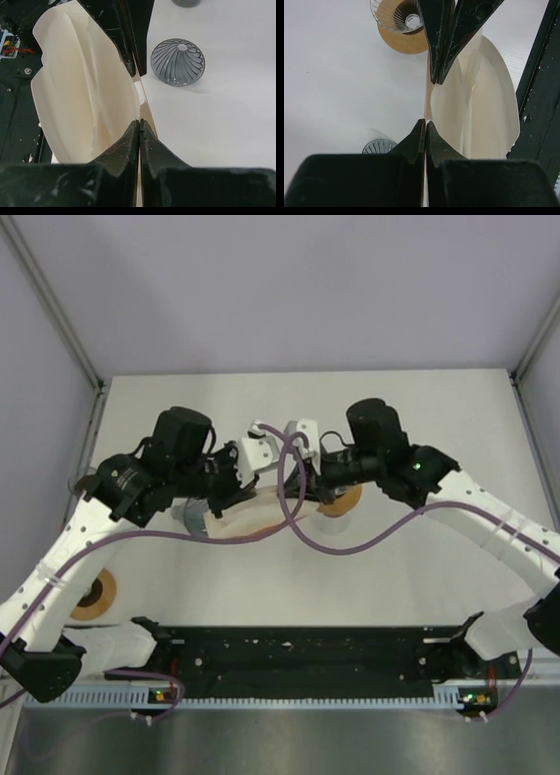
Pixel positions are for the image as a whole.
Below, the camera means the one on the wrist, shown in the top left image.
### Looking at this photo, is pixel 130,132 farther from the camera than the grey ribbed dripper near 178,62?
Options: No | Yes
No

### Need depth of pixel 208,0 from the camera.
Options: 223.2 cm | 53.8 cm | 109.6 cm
53.8 cm

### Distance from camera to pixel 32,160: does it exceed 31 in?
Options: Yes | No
No

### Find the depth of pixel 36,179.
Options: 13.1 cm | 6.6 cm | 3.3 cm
3.3 cm

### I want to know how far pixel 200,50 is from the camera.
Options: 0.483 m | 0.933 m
0.483 m

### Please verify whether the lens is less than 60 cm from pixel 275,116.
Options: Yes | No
Yes

